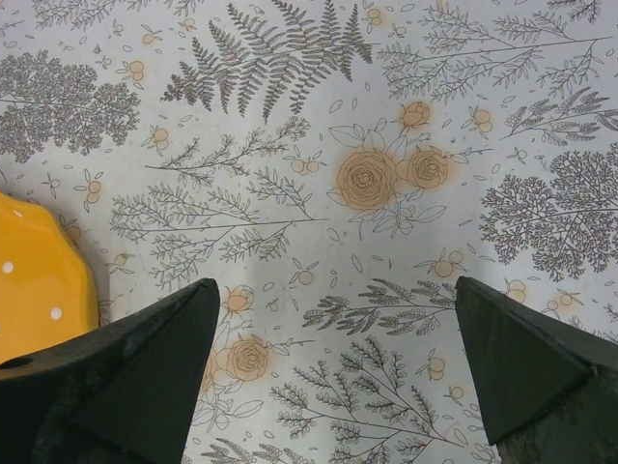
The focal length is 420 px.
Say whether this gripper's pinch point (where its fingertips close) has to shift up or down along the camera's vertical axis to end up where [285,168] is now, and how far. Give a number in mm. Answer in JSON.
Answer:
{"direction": "up", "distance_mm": 64}

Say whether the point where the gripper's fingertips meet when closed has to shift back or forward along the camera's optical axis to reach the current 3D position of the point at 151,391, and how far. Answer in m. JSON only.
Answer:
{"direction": "back", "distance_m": 0.049}

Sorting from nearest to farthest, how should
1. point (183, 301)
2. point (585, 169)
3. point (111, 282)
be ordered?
point (183, 301) → point (585, 169) → point (111, 282)

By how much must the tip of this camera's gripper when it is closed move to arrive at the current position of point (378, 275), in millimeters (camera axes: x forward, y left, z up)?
(120, -35, -8)

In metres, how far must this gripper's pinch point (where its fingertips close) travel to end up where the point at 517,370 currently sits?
0.068

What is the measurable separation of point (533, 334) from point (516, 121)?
0.226 meters

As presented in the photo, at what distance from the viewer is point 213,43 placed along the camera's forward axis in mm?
317

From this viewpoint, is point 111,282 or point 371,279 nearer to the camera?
point 371,279

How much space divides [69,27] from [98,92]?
64mm

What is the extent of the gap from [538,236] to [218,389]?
22.8 centimetres

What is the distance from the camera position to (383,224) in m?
0.274

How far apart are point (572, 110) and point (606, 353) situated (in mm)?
246

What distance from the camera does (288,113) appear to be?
298mm

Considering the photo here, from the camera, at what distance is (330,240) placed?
27.8 centimetres

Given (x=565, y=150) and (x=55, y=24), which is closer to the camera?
(x=565, y=150)

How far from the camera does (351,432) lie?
25.5 centimetres

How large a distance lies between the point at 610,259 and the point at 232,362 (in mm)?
249

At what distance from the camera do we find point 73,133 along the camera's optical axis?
323 millimetres

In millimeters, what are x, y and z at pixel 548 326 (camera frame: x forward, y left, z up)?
(92, -56, -22)

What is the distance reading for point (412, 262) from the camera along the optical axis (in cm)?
26.6

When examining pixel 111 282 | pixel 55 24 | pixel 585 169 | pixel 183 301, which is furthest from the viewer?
pixel 55 24

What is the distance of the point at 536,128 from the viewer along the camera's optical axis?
10.53 inches

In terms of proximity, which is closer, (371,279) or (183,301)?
(183,301)

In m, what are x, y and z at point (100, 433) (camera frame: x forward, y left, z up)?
(0.080, 0.039, -0.038)

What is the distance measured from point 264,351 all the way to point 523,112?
0.234 meters

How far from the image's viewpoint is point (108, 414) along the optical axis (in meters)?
0.082

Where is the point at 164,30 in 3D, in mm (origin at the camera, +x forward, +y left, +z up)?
(326, 109, 153)
